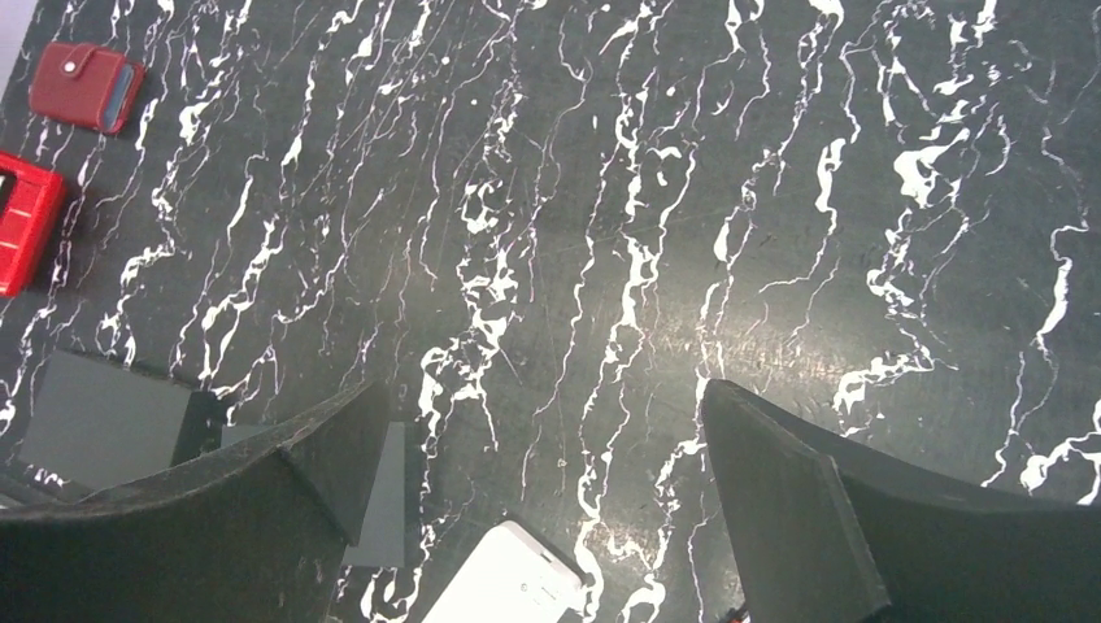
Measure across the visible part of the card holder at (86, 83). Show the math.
Real span ≈ 7.9 cm
Edge pixels: (73, 123), (98, 45)
Apparent span = √((98 − 73)² + (123 − 45)²) = 82 px
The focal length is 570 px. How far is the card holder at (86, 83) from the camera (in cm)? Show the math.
Distance from the camera = focal length × real span ÷ apparent span = 570 × 7.9 ÷ 82 = 54.9 cm
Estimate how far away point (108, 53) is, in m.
0.533
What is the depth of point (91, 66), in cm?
53.5
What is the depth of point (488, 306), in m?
0.423
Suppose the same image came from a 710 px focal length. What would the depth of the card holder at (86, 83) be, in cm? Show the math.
Distance from the camera = focal length × real span ÷ apparent span = 710 × 7.9 ÷ 82 = 68.4 cm
